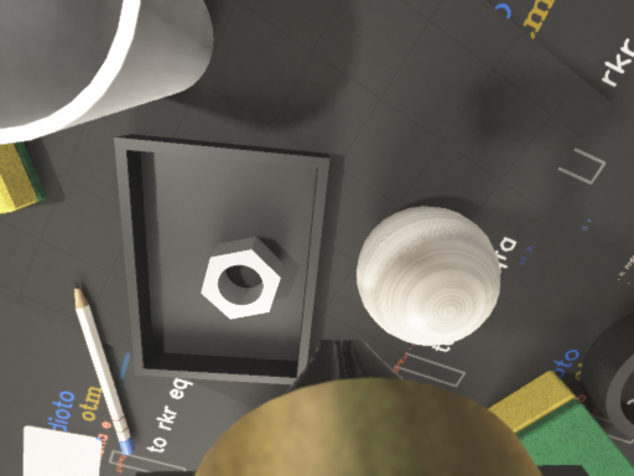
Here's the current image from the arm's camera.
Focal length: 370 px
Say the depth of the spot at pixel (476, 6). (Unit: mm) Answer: From the viewpoint of this photo, the spot at pixel (476, 6) is 177mm away.
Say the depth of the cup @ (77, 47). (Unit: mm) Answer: From the viewpoint of this photo, the cup @ (77, 47) is 158mm away.
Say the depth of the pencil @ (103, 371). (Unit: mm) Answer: From the viewpoint of this photo, the pencil @ (103, 371) is 237mm away.
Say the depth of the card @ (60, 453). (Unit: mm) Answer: From the viewpoint of this photo, the card @ (60, 453) is 272mm away.
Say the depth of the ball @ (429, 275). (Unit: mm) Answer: From the viewpoint of this photo, the ball @ (429, 275) is 154mm away.
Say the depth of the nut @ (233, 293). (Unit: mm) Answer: From the viewpoint of this photo, the nut @ (233, 293) is 213mm away.
